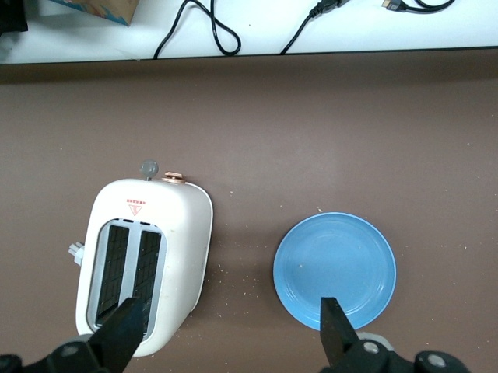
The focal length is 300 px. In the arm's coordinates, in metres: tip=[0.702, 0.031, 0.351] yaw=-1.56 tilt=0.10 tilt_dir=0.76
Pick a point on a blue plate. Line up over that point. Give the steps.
Blue plate: at (334, 254)
Spot straight below the gripper: (260, 222)
Gap right in the image ≈ 0.124 m
Gap up in the image ≈ -0.055 m
Image right, in the arm's axes = (cos(yaw), sin(yaw)) = (cos(-1.56), sin(-1.56)) = (0.011, -1.000)
Image up, in the arm's axes = (-sin(yaw), cos(yaw)) = (1.000, 0.011)
Move = gap right × image right + gap up × image up = 0.124 × (0.011, -1.000) + (-0.055) × (1.000, 0.011) = (-0.054, -0.125) m
Goal = tip + move = (0.702, 0.031) + (-0.054, -0.125) = (0.648, -0.094) m
Distance to move = √((-0.054)² + (-0.125)²) = 0.136 m
Lined up already (within 0.02 m)? 0.136 ≥ 0.02, so no
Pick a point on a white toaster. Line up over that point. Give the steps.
White toaster: at (144, 250)
Spot straight below the gripper: (260, 222)
Gap right in the image ≈ -0.140 m
Gap up in the image ≈ -0.015 m
Image right, in the arm's axes = (cos(yaw), sin(yaw)) = (cos(-1.56), sin(-1.56)) = (0.011, -1.000)
Image up, in the arm's axes = (-sin(yaw), cos(yaw)) = (1.000, 0.011)
Move = gap right × image right + gap up × image up = -0.140 × (0.011, -1.000) + (-0.015) × (1.000, 0.011) = (-0.017, 0.140) m
Goal = tip + move = (0.702, 0.031) + (-0.017, 0.140) = (0.685, 0.171) m
Distance to move = √((-0.017)² + 0.140²) = 0.141 m
Lined up already (within 0.02 m)? 0.141 ≥ 0.02, so no
